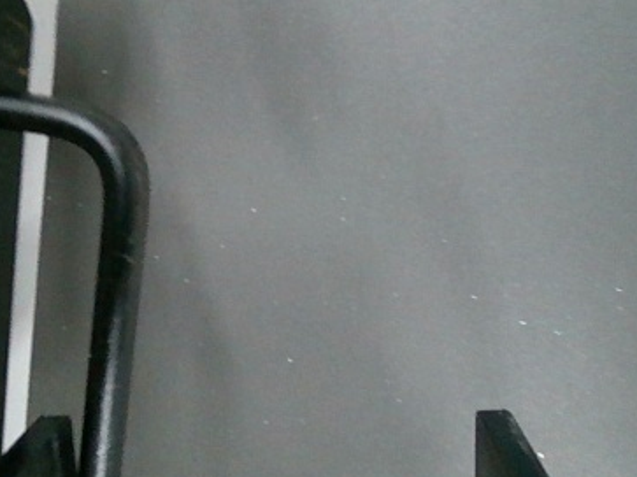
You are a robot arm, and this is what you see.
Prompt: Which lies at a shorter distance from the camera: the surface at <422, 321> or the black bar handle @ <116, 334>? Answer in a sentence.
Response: Between the surface at <422, 321> and the black bar handle @ <116, 334>, the lens is nearest to the black bar handle @ <116, 334>.

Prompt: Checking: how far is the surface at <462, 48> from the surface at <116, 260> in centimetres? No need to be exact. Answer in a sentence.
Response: The segment joining the surface at <462, 48> and the surface at <116, 260> has a length of 18 centimeters.

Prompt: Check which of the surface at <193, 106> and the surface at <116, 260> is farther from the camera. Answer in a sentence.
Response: Of the two, the surface at <193, 106> and the surface at <116, 260>, the farther is the surface at <193, 106>.

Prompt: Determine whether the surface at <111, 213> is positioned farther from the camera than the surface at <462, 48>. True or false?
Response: false

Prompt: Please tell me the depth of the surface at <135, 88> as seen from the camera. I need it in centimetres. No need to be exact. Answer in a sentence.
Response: From the lens, the surface at <135, 88> is about 28 centimeters away.

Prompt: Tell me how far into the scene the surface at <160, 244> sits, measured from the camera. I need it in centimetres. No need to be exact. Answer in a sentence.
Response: In this image, the depth of the surface at <160, 244> is roughly 29 centimeters.

